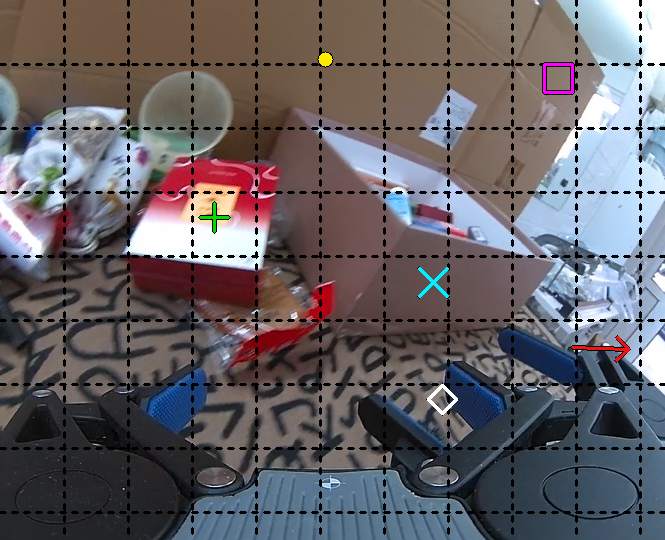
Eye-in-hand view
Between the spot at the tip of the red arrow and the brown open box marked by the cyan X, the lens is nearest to the brown open box marked by the cyan X.
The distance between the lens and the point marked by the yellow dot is 410 mm.
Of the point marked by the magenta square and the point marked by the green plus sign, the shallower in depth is the point marked by the green plus sign.
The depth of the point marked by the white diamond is 315 mm.
